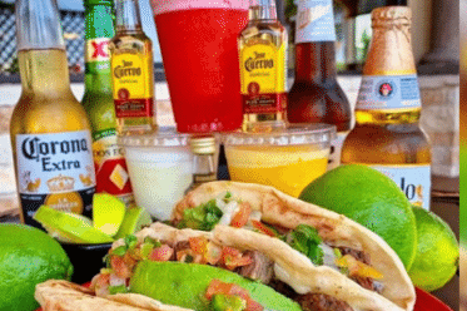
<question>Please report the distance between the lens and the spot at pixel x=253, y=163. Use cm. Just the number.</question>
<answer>54.2</answer>
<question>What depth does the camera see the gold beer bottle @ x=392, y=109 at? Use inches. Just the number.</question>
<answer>22.9</answer>
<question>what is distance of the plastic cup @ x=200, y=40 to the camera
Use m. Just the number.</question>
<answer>0.610</answer>
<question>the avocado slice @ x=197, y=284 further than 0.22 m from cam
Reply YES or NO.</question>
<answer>YES</answer>
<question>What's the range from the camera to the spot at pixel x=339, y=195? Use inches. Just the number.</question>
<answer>17.5</answer>
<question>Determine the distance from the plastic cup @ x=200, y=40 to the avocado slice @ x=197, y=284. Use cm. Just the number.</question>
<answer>28.8</answer>
